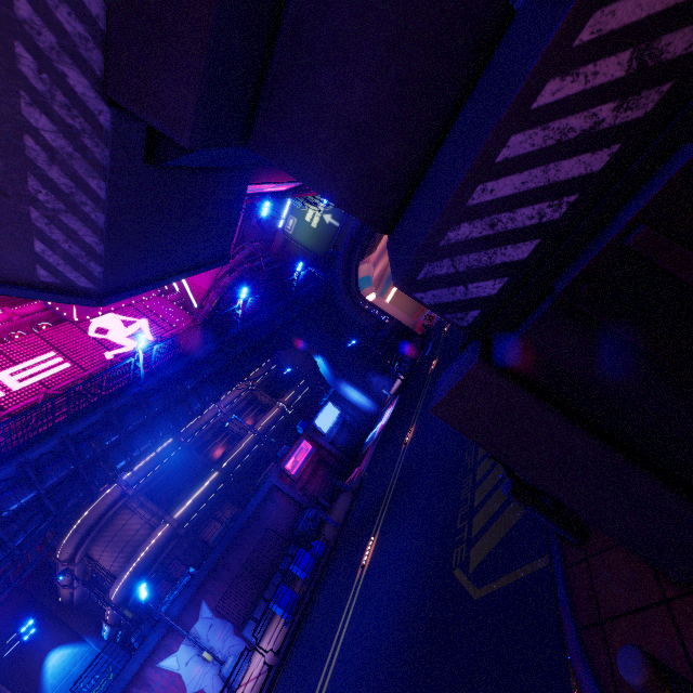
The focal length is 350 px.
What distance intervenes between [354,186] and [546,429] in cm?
292

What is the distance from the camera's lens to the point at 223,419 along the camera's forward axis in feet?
108

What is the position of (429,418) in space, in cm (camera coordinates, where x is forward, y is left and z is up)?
(1550, -371, -322)

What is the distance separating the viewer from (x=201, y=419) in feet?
102

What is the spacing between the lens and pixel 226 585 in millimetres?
18938

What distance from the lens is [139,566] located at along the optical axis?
22.5 m

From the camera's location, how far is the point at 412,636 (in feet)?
21.7

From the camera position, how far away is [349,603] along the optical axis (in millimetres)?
10469

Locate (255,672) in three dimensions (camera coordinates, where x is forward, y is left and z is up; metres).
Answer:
(14.52, 3.83, -13.68)

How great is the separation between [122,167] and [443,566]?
28.8ft

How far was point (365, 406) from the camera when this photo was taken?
32.3 metres

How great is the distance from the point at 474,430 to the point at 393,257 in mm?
1848

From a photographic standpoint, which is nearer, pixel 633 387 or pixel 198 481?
pixel 633 387

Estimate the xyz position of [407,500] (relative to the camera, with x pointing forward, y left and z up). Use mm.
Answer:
(11438, -2019, -5093)

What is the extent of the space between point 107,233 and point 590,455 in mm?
6181

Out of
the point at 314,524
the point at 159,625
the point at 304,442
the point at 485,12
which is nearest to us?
the point at 485,12

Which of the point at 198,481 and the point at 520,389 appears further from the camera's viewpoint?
the point at 198,481

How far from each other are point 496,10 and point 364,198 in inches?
67.1

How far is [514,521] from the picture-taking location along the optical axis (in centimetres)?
600

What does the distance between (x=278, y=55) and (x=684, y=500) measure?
5262mm

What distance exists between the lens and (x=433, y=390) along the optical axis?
18.3 m

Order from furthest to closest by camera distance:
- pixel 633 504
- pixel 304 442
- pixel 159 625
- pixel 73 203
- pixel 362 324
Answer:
pixel 362 324 → pixel 304 442 → pixel 159 625 → pixel 73 203 → pixel 633 504

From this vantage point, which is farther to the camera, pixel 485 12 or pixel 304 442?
pixel 304 442
